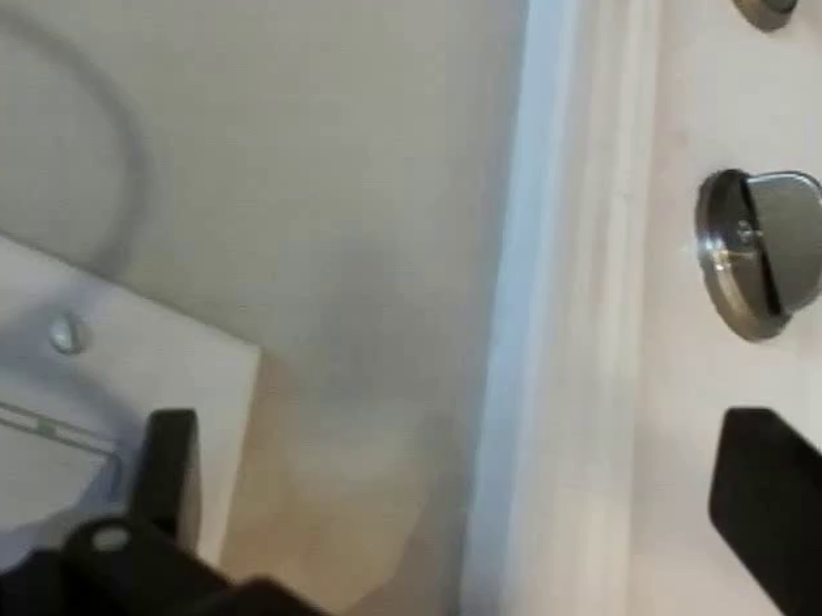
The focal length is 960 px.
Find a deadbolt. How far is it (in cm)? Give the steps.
Pixel: (763, 213)
Edge pixels: (765, 174), (765, 338)
Size in the image = 338 − 174 = 164 px
Actual size ≈ 5.6 cm
Distance = focal length × actual size ÷ size in the image = 960 × 5.6 ÷ 164 = 32.8 cm
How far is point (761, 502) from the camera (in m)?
0.15
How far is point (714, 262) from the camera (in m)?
0.32
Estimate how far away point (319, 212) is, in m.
0.21
